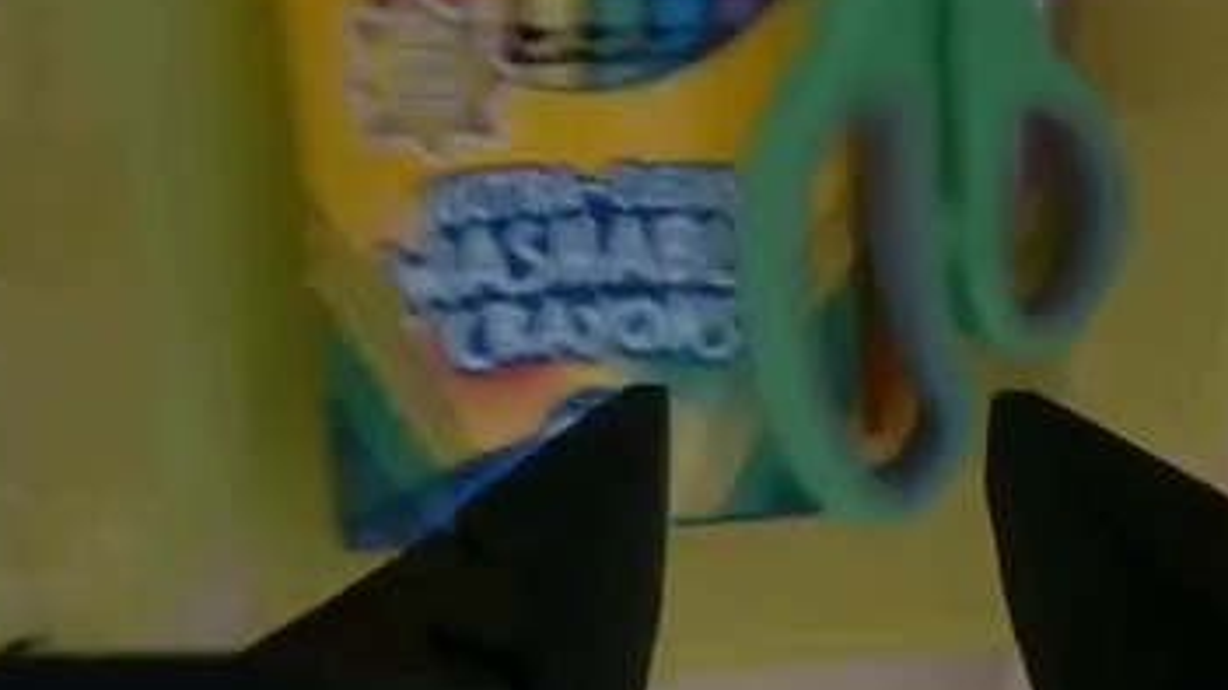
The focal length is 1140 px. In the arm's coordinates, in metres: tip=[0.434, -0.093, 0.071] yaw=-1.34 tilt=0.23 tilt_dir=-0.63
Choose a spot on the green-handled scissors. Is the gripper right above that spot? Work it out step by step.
Green-handled scissors: at (928, 215)
Going straight down, the gripper lands at: (758, 327)
Offset right in the picture ≈ 0.023 m
Offset up in the picture ≈ 0.015 m
Picture right, in the arm's axes = (cos(yaw), sin(yaw)) = (cos(-1.34), sin(-1.34)) = (0.229, -0.973)
Picture up, in the arm's axes = (-sin(yaw), cos(yaw)) = (0.973, 0.229)
Move = offset right × picture right + offset up × picture up = 0.023 × (0.229, -0.973) + 0.015 × (0.973, 0.229) = (0.020, -0.019) m
New position = tip + move = (0.434, -0.093) + (0.020, -0.019) = (0.454, -0.112) m
Length of the move = √(0.020² + (-0.019)²) = 0.028 m
Lined up (within 0.02 m)? 0.028 ≥ 0.02, so no
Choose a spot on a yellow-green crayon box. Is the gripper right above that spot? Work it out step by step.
Yellow-green crayon box: at (547, 141)
Going straight down, the gripper lands at: (758, 327)
Offset right in the picture ≈ -0.028 m
Offset up in the picture ≈ 0.026 m
Picture right, in the arm's axes = (cos(yaw), sin(yaw)) = (cos(-1.34), sin(-1.34)) = (0.229, -0.973)
Picture up, in the arm's axes = (-sin(yaw), cos(yaw)) = (0.973, 0.229)
Move = offset right × picture right + offset up × picture up = -0.028 × (0.229, -0.973) + 0.026 × (0.973, 0.229) = (0.019, 0.033) m
New position = tip + move = (0.434, -0.093) + (0.019, 0.033) = (0.453, -0.060) m
Length of the move = √(0.019² + 0.033²) = 0.038 m
Lined up (within 0.02 m)? 0.038 ≥ 0.02, so no
